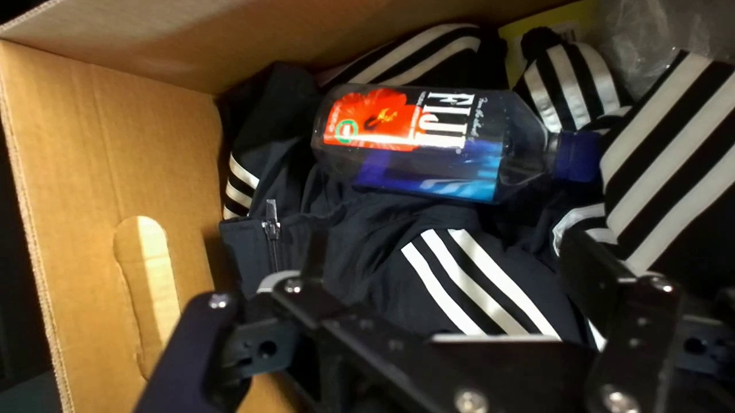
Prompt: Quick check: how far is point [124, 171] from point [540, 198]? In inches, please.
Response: Roughly 10.9 inches.

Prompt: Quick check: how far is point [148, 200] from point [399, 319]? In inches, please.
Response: Roughly 7.6 inches.

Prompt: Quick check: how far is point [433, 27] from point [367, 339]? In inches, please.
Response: Roughly 10.9 inches.

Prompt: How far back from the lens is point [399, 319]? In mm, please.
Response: Roughly 310 millimeters.

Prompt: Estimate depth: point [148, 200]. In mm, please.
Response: Roughly 286 millimeters.

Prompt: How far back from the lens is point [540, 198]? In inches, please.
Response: Roughly 11.5 inches.

